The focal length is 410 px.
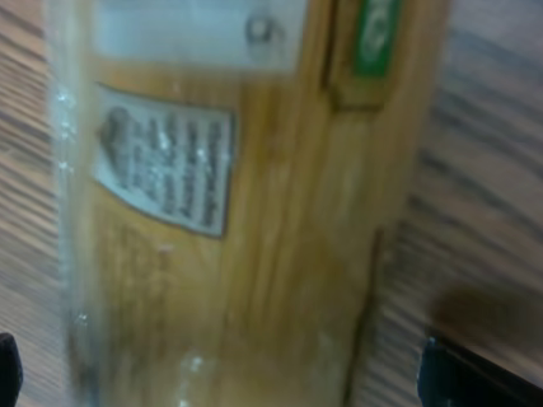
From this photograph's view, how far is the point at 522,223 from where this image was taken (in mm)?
96

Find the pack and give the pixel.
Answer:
[247,234]

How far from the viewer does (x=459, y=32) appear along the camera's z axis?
0.087m

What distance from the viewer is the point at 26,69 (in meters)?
0.099

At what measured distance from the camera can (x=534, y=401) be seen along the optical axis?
6.9 centimetres

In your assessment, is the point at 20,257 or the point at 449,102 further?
the point at 20,257

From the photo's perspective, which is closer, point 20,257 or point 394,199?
point 394,199

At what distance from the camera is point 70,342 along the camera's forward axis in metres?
0.125

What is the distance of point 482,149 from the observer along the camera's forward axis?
0.093 meters

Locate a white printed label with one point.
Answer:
(164, 158)

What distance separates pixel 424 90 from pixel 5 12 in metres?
0.101

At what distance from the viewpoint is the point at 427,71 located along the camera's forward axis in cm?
8.9

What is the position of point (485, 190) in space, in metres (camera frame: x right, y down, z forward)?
(0.046, -0.003, 0.095)

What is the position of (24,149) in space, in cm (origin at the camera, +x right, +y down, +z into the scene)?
(-6.8, -1.5, 10.7)

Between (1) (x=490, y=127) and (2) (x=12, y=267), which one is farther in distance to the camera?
(2) (x=12, y=267)

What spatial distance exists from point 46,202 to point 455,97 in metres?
0.106

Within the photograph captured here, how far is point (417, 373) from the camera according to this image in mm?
111

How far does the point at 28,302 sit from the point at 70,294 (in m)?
0.018

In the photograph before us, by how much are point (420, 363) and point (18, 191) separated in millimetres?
119
